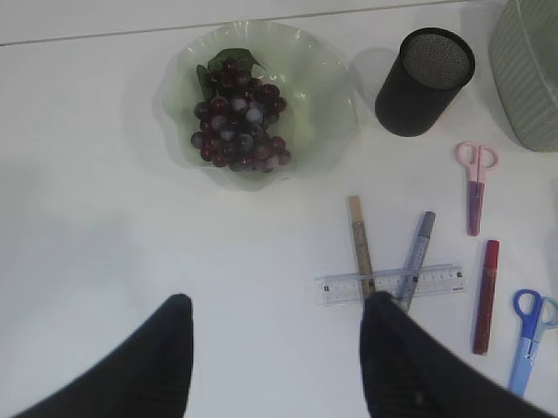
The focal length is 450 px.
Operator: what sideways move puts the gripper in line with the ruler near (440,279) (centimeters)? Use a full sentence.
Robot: The lateral shift required before the jaws line up with the ruler near (440,279) is 18.7 centimeters right.
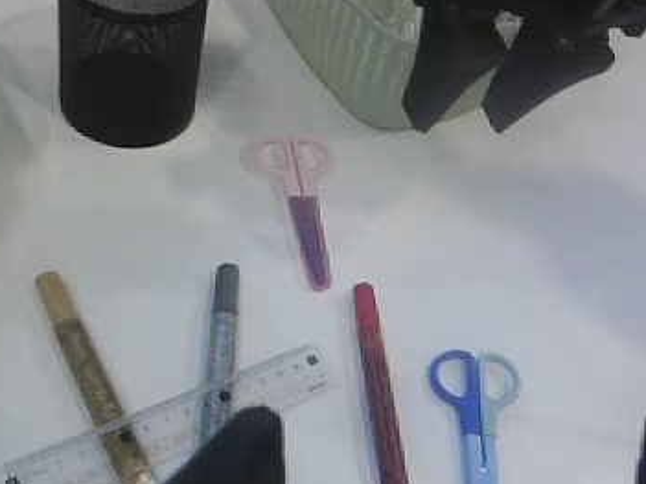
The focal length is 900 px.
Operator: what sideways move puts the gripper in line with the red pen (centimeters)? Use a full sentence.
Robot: The lateral shift required before the jaws line up with the red pen is 3.9 centimeters left.
